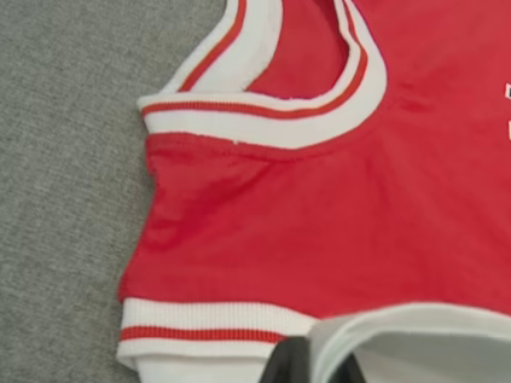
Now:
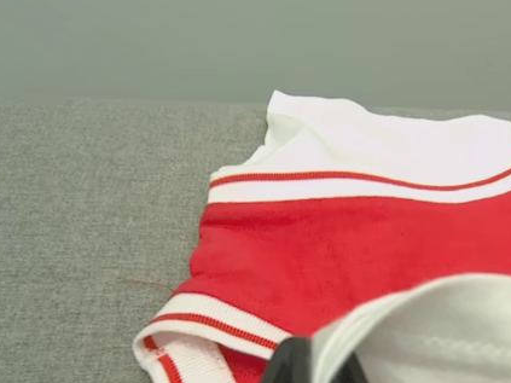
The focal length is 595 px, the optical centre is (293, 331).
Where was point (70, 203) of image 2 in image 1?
out of view
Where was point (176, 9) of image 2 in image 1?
out of view
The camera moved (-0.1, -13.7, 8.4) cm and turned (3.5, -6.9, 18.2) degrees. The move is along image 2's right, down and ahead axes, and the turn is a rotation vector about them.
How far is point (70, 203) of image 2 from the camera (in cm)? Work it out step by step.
Same point in image 1: out of view, so can't triangulate
Depth by eye: about 21.8 cm
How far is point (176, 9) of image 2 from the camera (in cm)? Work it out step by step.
Same point in image 1: out of view, so can't triangulate
Depth by eye: about 47.3 cm
